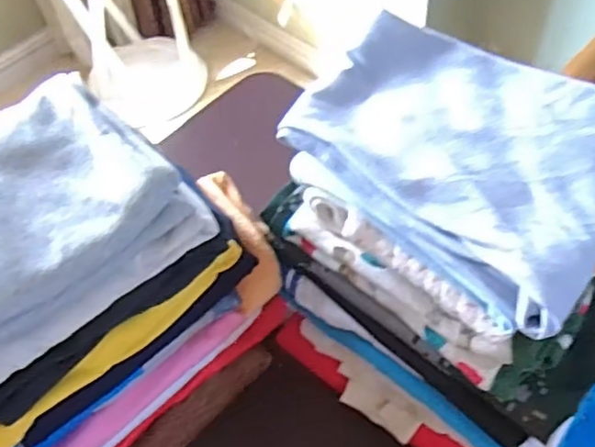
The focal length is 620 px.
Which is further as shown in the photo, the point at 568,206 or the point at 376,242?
the point at 376,242

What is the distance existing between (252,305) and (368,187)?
0.20m

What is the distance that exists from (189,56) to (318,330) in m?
1.72

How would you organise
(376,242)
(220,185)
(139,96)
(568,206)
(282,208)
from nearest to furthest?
1. (568,206)
2. (376,242)
3. (282,208)
4. (220,185)
5. (139,96)

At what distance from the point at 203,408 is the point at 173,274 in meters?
0.21

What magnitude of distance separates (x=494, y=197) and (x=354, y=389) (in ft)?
0.95

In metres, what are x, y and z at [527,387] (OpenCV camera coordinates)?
(0.173, 0.124, 0.459)

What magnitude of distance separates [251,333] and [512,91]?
331mm

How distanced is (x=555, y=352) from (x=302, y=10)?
181.0cm

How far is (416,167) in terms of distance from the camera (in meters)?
0.41

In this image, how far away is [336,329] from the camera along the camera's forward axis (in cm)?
58.7

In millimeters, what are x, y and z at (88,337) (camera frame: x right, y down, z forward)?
(-150, 82, 443)

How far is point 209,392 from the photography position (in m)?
0.61

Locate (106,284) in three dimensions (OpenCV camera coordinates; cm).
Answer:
(-12.8, 4.2, 41.7)

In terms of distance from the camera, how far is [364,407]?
2.005 feet

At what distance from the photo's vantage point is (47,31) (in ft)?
7.34

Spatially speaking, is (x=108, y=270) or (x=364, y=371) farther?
(x=364, y=371)

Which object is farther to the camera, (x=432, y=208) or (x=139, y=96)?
(x=139, y=96)

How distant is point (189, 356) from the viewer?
0.56 m

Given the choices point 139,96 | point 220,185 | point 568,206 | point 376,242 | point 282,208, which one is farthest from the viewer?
point 139,96

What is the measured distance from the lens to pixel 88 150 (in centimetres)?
45.1

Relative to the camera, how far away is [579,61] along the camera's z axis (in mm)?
1305

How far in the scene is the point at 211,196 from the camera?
622 millimetres
